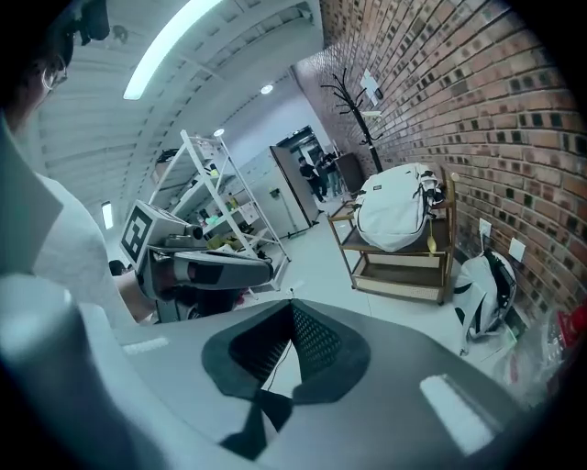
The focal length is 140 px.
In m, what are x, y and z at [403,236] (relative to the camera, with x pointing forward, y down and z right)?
(0.455, 0.015, 0.430)

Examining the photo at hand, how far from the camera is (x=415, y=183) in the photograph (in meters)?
0.447

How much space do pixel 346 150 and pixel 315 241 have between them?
2.939 meters

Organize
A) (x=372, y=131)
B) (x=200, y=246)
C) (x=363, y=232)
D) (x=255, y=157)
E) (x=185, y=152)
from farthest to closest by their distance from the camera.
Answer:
1. (x=255, y=157)
2. (x=372, y=131)
3. (x=185, y=152)
4. (x=363, y=232)
5. (x=200, y=246)

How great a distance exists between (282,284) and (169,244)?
5.337 ft

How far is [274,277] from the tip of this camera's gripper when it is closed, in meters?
1.576

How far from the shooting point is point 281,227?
3001 millimetres

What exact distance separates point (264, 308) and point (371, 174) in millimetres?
3015

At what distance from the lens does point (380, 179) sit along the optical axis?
640mm

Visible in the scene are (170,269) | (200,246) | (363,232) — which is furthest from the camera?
(363,232)

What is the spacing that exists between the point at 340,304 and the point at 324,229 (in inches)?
64.50

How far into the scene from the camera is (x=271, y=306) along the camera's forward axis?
97mm

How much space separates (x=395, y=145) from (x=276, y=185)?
6.757ft

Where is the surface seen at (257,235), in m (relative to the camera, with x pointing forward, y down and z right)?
(1.745, 0.037, -0.455)

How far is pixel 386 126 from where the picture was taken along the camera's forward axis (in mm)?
1046

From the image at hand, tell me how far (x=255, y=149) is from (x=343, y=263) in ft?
18.563

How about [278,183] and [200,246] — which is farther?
[278,183]

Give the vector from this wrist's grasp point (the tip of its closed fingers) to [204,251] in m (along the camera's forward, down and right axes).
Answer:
(0.056, -0.028, -0.108)

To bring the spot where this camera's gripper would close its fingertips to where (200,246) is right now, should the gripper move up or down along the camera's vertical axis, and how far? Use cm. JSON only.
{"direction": "up", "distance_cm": 3.3}

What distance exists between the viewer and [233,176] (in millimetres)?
1657

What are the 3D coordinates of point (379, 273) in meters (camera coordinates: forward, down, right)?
(1.019, 0.338, 0.722)

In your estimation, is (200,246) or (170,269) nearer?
(170,269)

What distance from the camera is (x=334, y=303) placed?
105.0 cm

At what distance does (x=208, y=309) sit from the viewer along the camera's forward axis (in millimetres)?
156

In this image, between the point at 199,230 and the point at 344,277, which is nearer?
the point at 199,230

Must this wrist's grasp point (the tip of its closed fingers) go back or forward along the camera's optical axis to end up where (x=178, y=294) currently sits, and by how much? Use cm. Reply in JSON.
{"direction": "forward", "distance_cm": 2.2}

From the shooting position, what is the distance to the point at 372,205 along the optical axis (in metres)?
0.591
